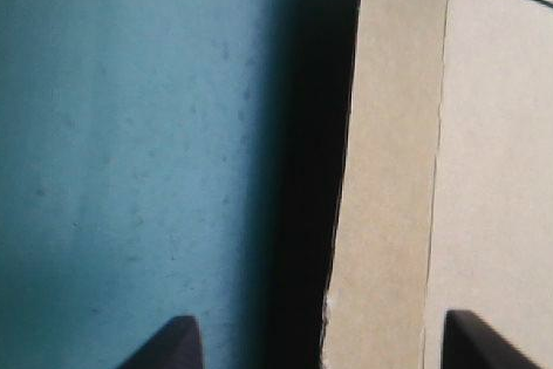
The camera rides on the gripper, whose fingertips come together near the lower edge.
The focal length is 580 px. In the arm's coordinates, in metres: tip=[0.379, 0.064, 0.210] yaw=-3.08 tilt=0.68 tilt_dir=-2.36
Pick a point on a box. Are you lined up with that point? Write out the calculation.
Box: at (519, 188)
Where the gripper would land if lowered vertically: (150, 304)
Gap right in the picture ≈ 0.214 m
Gap up in the picture ≈ 0.051 m
Picture right, in the arm's axes = (cos(yaw), sin(yaw)) = (cos(-3.08), sin(-3.08)) = (-0.998, -0.062)
Picture up, in the arm's axes = (-sin(yaw), cos(yaw)) = (0.062, -0.998)
Move = gap right × picture right + gap up × picture up = 0.214 × (-0.998, -0.062) + 0.051 × (0.062, -0.998) = (-0.210, -0.064) m
Goal = tip + move = (0.379, 0.064) + (-0.210, -0.064) = (0.169, 0.000) m
Length of the move = √((-0.210)² + (-0.064)²) = 0.220 m
Lined up (within 0.02 m)? 0.220 ≥ 0.02, so no
